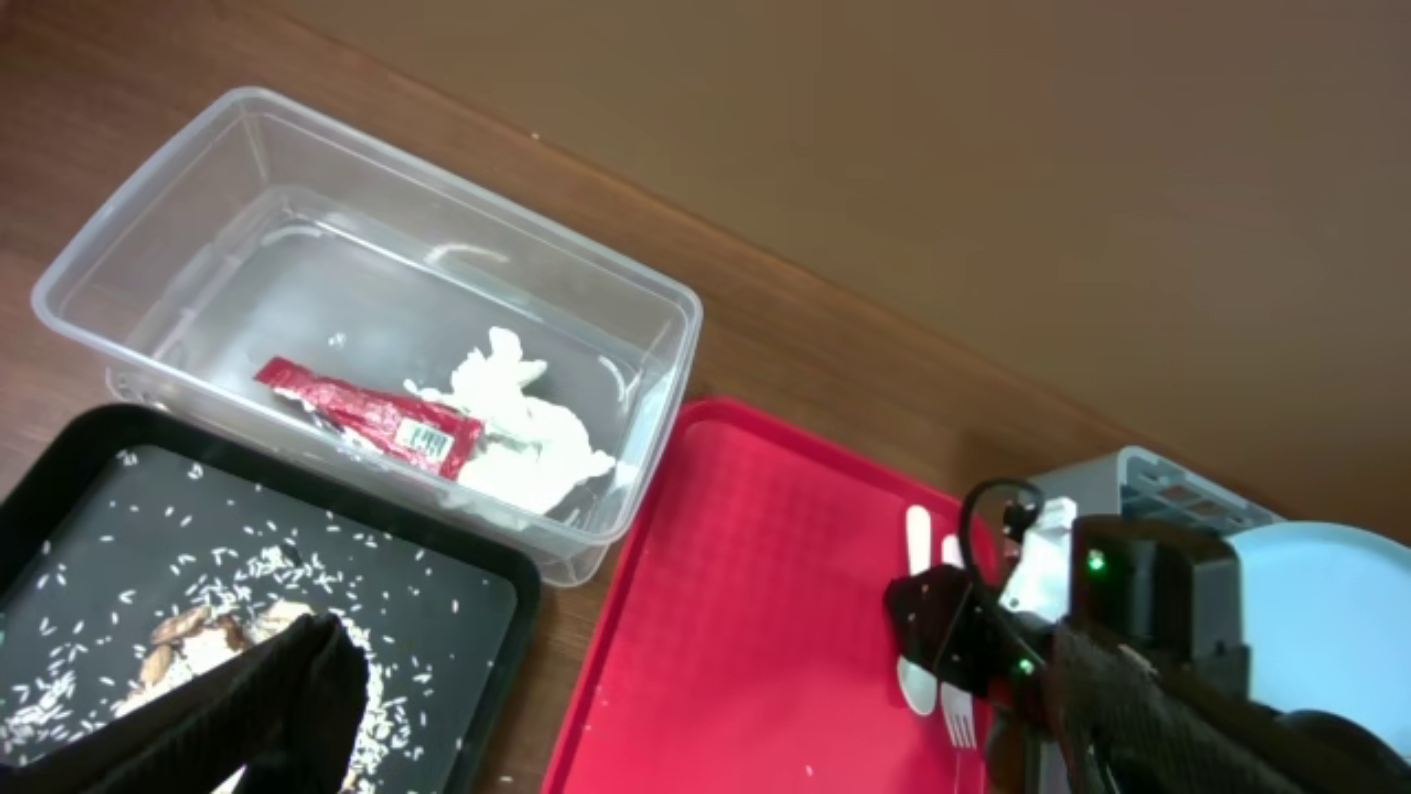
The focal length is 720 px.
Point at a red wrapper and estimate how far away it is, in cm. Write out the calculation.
Position in the image: (364, 415)
Endpoints: (261, 369), (474, 454)
Size in pixels = √((474 - 261)² + (454 - 369)²) = 229 px
Physical size ≈ 13.9 cm
Distance = focal length · physical size / size in pixels = 720 · 13.9 / 229 = 43.7 cm
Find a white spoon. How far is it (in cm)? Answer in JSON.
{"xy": [918, 693], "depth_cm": 51.5}
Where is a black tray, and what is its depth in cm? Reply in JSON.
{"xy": [475, 596], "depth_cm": 44.8}
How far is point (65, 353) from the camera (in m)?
0.42
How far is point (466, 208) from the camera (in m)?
0.46
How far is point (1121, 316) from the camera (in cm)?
61.6
